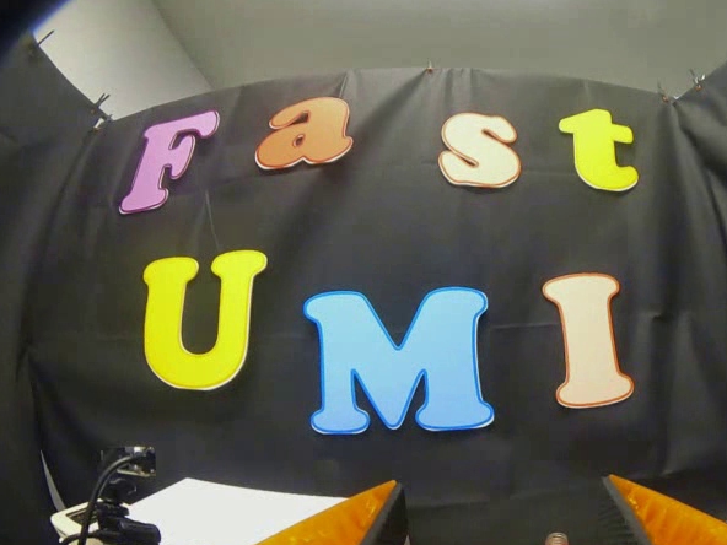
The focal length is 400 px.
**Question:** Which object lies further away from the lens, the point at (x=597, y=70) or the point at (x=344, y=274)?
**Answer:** point at (x=597, y=70)

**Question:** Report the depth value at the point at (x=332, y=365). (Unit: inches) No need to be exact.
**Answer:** 28

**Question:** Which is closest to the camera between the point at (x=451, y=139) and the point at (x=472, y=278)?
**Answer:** point at (x=472, y=278)

